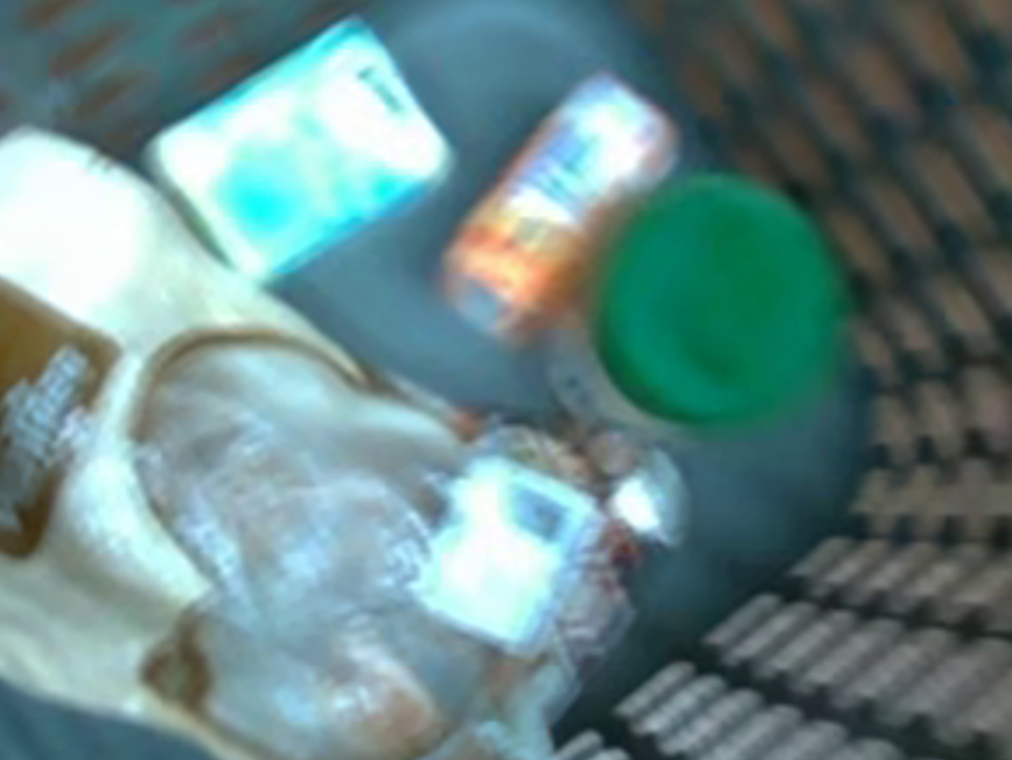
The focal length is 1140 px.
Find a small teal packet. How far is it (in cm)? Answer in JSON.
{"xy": [295, 141], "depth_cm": 34.2}
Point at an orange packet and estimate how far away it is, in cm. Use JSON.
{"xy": [555, 204], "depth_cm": 33.0}
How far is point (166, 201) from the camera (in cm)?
33.9
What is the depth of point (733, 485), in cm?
38.9
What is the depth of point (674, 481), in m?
0.36
